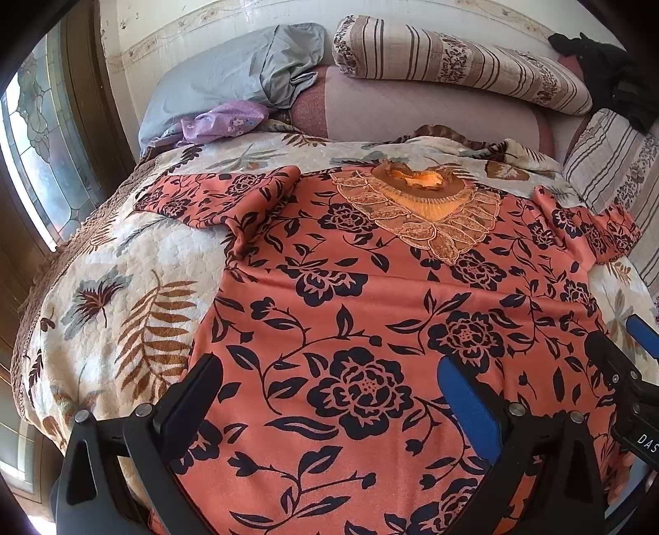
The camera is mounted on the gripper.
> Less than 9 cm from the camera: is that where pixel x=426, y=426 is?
no
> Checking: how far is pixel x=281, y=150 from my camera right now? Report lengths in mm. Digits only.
505
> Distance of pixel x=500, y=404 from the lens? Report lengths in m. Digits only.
0.064
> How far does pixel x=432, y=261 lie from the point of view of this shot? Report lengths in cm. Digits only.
26.3
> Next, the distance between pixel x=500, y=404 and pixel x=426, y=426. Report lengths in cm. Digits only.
10.4
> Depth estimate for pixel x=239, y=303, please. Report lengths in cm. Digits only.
23.4
